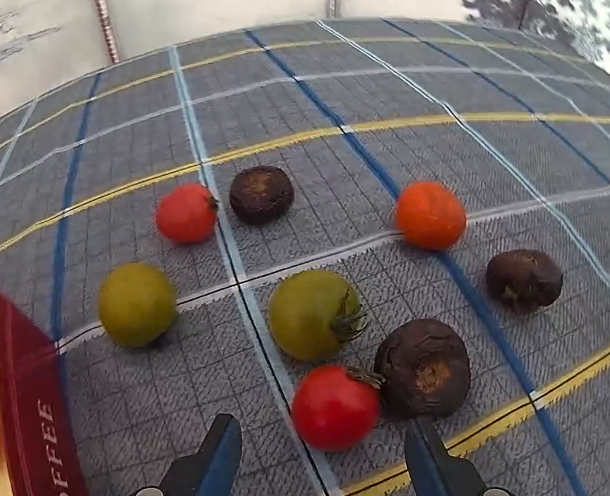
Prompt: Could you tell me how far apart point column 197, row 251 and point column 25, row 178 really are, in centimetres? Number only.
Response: 22.2

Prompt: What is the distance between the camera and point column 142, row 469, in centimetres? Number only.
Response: 12.6

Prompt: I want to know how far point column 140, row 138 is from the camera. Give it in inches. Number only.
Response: 11.4

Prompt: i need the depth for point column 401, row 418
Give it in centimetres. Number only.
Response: 13.8

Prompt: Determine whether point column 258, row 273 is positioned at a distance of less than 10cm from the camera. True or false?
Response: False

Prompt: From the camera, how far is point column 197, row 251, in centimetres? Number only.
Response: 20.1

